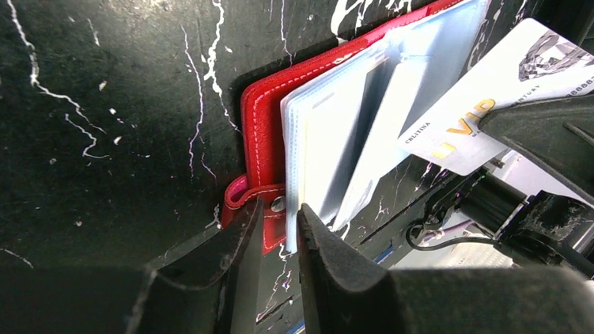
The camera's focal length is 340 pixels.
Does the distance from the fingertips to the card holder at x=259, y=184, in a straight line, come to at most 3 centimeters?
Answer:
yes
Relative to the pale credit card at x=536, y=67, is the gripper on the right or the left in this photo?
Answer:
left
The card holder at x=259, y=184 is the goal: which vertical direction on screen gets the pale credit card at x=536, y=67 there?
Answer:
down
